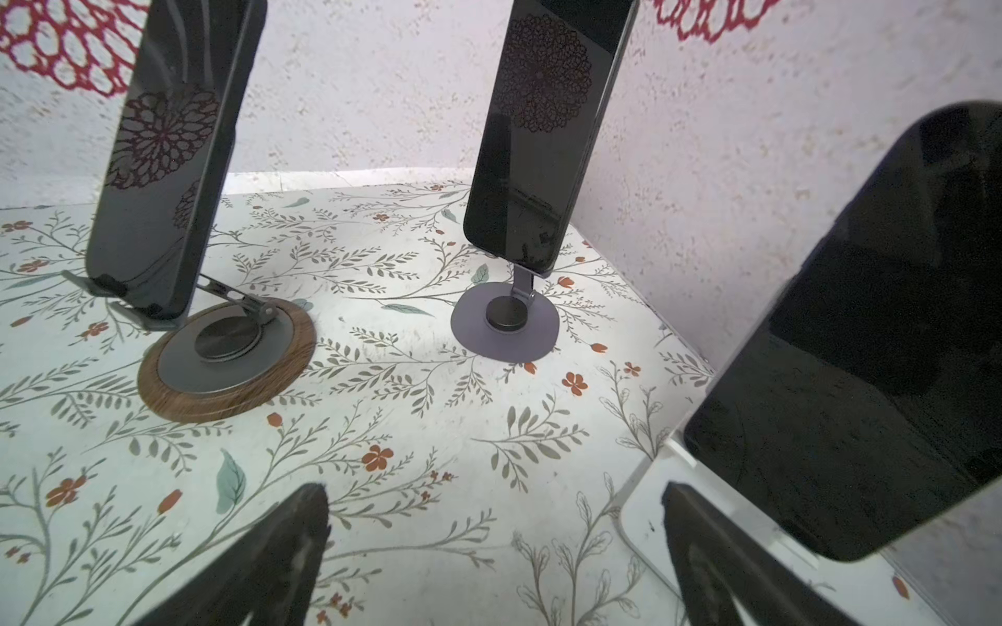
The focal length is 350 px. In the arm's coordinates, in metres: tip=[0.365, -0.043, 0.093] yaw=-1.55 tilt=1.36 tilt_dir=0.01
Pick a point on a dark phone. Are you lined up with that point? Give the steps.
Dark phone: pixel (847, 420)
Spot straight below the gripper: (483, 598)
Offset right in the picture: about 0.125 m
Offset up in the picture: about 0.027 m
Picture right, in the arm's axes = (cos(yaw), sin(yaw)) = (cos(-1.55), sin(-1.55)) = (0.021, -1.000)
Picture up, in the arm's axes = (-sin(yaw), cos(yaw)) = (1.000, 0.021)
Move = offset right * picture right + offset up * picture up = 0.125 * (0.021, -1.000) + 0.027 * (1.000, 0.021) = (0.030, -0.124) m
Target = tip + move = (0.365, -0.043) + (0.030, -0.124) = (0.395, -0.167) m
Length of the move = sqrt(0.030^2 + (-0.124)^2) = 0.128 m
Lined up (within 0.02 m)? 0.128 >= 0.02, so no
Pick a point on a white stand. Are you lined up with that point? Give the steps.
White stand: pixel (857, 585)
Spot straight below the gripper: (483, 598)
Offset right in the picture: about 0.176 m
Offset up in the picture: about 0.005 m
Picture right, in the arm's axes = (cos(yaw), sin(yaw)) = (cos(-1.55), sin(-1.55)) = (0.021, -1.000)
Picture up, in the arm's axes = (-sin(yaw), cos(yaw)) = (1.000, 0.021)
Move = offset right * picture right + offset up * picture up = 0.176 * (0.021, -1.000) + 0.005 * (1.000, 0.021) = (0.009, -0.176) m
Target = tip + move = (0.365, -0.043) + (0.009, -0.176) = (0.374, -0.219) m
Length of the move = sqrt(0.009^2 + (-0.176)^2) = 0.176 m
Lined up (within 0.02 m)? 0.176 >= 0.02, so no
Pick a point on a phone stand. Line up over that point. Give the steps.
Phone stand: pixel (506, 320)
Spot straight below the gripper: (483, 598)
Offset right in the picture: about 0.014 m
Offset up in the picture: about 0.155 m
Picture right, in the arm's axes = (cos(yaw), sin(yaw)) = (cos(-1.55), sin(-1.55)) = (0.021, -1.000)
Picture up, in the arm's axes = (-sin(yaw), cos(yaw)) = (1.000, 0.021)
Move = offset right * picture right + offset up * picture up = 0.014 * (0.021, -1.000) + 0.155 * (1.000, 0.021) = (0.155, -0.011) m
Target = tip + move = (0.365, -0.043) + (0.155, -0.011) = (0.520, -0.054) m
Length of the move = sqrt(0.155^2 + (-0.011)^2) = 0.155 m
Lined up before moving (within 0.02 m)? 0.155 >= 0.02, so no
